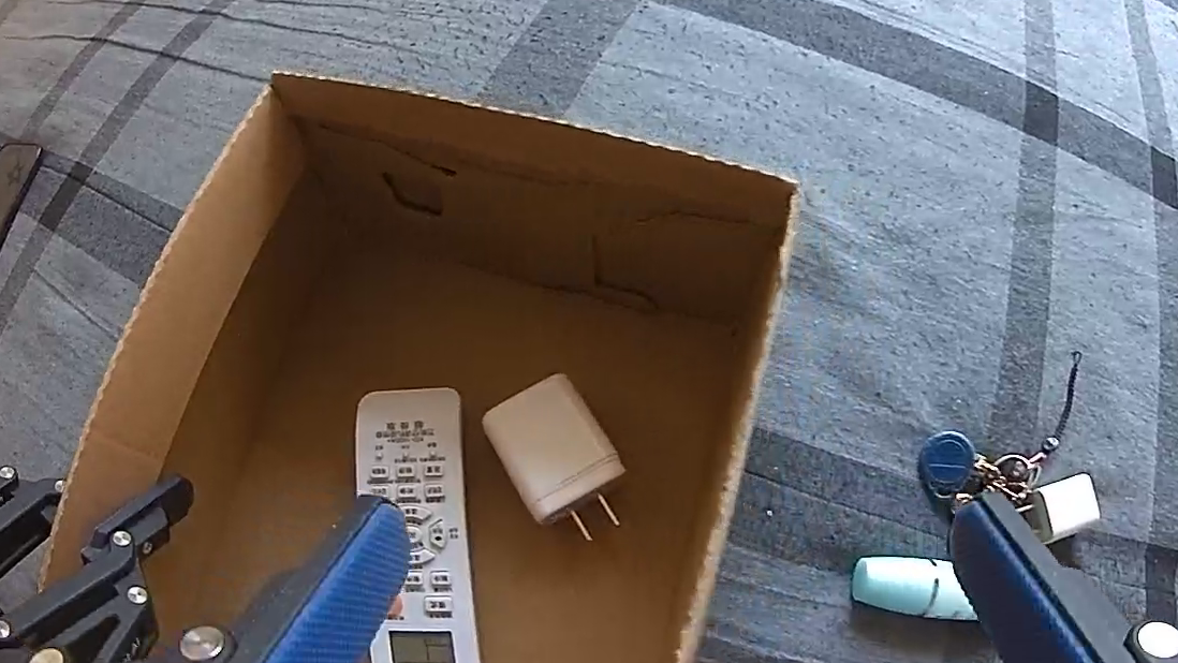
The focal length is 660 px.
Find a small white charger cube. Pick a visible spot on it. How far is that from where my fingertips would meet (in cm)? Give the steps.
Where the fingertips would meet: pixel (692, 492), depth ≈ 12.9 cm
Small white charger cube: pixel (550, 444), depth ≈ 25.6 cm
Ahead = object depth - fingertip depth = 25.6 - 12.9 = 12.7 cm
Right of the fingertips ≈ -5.5 cm
Down from the fingertips ≈ 1.7 cm
Total distance = √(ahead² + right² + down²) = √(12.7² + (-5.5)² + 1.7²) = 13.9 cm
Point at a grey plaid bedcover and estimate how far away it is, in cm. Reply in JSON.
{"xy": [1016, 86], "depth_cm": 40.8}
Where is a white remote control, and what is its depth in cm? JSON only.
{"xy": [426, 662], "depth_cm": 22.4}
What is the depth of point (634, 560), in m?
0.265
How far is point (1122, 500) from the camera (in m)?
0.291
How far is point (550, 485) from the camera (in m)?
0.248
